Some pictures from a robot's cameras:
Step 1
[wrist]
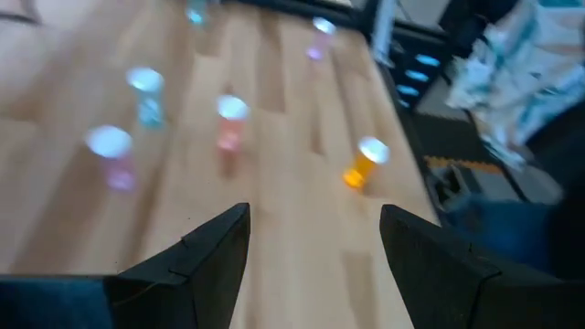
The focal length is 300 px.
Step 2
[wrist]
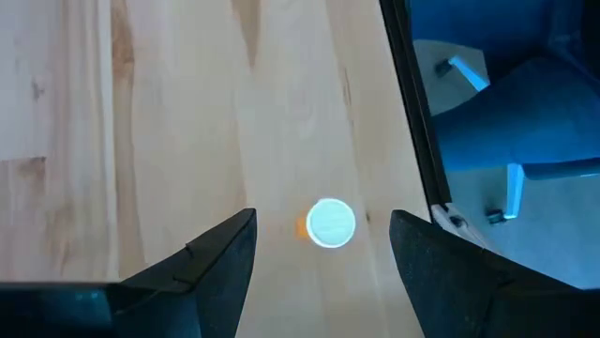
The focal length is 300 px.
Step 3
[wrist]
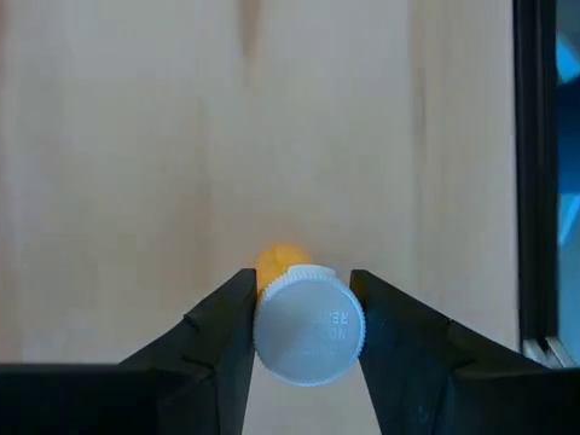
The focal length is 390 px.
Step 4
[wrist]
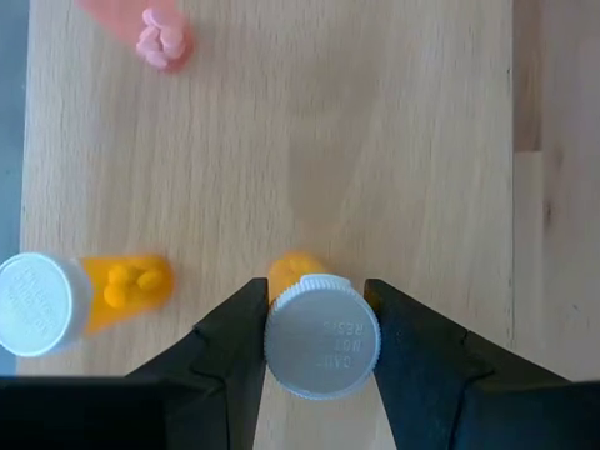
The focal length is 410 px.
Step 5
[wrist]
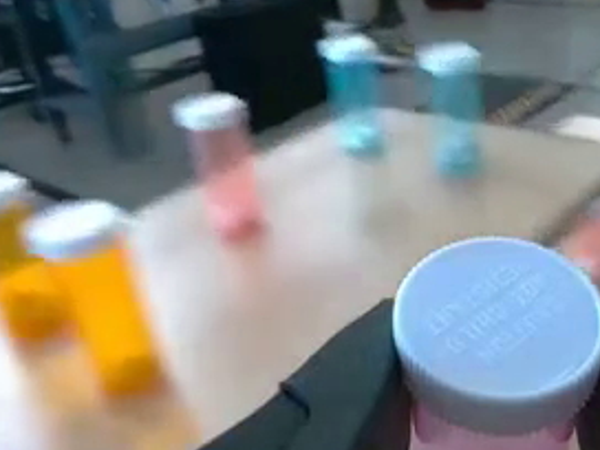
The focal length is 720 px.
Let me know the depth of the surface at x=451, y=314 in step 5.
around 87 millimetres
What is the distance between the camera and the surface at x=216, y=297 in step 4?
around 153 millimetres
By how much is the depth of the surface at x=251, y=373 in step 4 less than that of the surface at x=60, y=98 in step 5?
3774 millimetres
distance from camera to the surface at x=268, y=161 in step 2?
around 237 millimetres
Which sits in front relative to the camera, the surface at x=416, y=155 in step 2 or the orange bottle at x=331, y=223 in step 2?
the orange bottle at x=331, y=223 in step 2
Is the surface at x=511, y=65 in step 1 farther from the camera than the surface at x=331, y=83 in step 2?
yes
